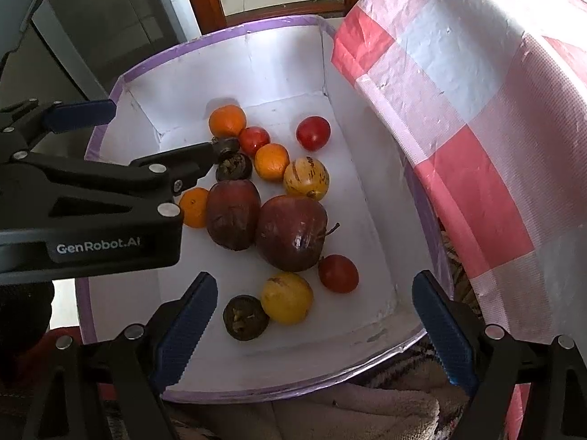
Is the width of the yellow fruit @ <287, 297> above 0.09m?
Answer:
No
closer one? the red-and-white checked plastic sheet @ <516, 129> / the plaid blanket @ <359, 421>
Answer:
red-and-white checked plastic sheet
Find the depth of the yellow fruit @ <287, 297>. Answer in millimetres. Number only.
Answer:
216
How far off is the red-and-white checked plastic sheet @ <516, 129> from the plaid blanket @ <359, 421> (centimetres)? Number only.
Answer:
19.5
